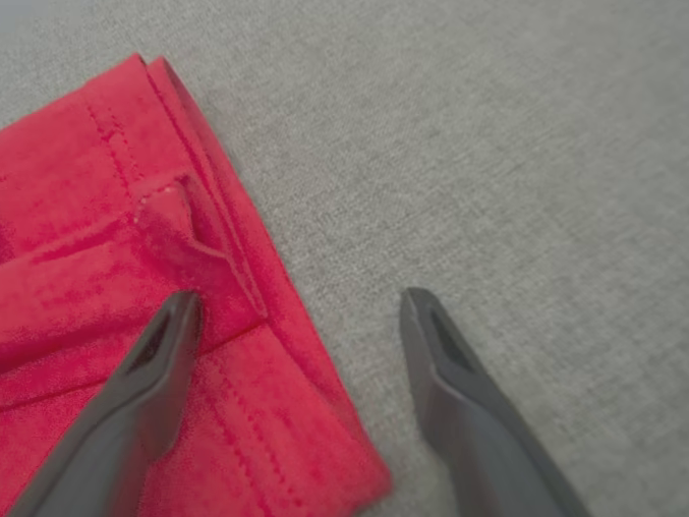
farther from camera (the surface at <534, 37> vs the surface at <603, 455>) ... surface at <534, 37>
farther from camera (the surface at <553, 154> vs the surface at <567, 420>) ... surface at <553, 154>
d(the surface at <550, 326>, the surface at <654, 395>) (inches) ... 0.7
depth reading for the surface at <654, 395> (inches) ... 3.0
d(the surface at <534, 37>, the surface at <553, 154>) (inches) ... 1.3
